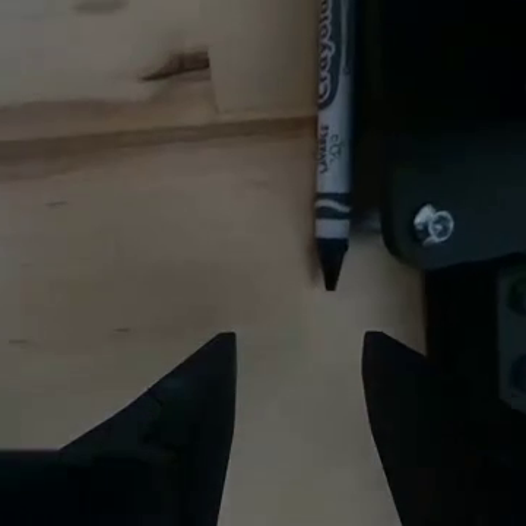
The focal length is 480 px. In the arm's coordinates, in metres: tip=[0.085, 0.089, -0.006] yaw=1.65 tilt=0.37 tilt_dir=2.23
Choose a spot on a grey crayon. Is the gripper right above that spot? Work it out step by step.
Grey crayon: at (330, 174)
Going straight down, the gripper lands at: (296, 339)
Error right in the picture ~ 0.007 m
Error up in the picture ~ 0.039 m
Picture right, in the arm's axes = (cos(yaw), sin(yaw)) = (cos(1.65), sin(1.65)) = (-0.079, 0.997)
Picture up, in the arm's axes = (-sin(yaw), cos(yaw)) = (-0.997, -0.079)
Move = error right * picture right + error up * picture up = 0.007 * (-0.079, 0.997) + 0.039 * (-0.997, -0.079) = (-0.039, 0.004) m
Goal = tip + move = (0.085, 0.089) + (-0.039, 0.004) = (0.046, 0.093) m
Length of the move = sqrt((-0.039)**2 + 0.004**2) = 0.039 m
Lined up (within 0.02 m)? 0.039 >= 0.02, so no
